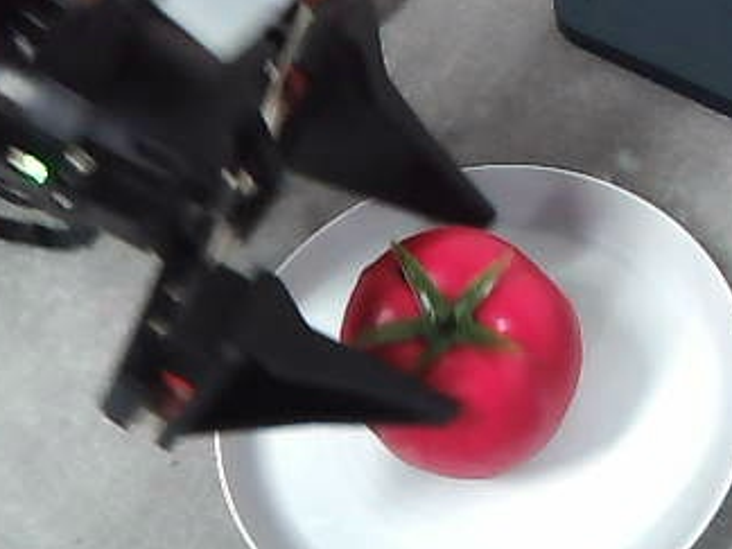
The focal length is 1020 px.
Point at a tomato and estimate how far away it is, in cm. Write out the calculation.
Pixel: (462, 351)
Endpoints: (425, 232), (510, 468)
Size in pixels = sqrt((510 - 425)^2 + (468 - 232)^2) = 251 px
True size: about 7.8 cm
Distance from the camera = focal length * true size / size in pixels = 1020 * 7.8 / 251 = 31.7 cm
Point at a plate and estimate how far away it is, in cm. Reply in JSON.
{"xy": [620, 518], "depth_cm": 33.4}
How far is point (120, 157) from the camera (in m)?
0.248
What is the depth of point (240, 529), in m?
0.364
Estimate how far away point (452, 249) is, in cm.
30.8
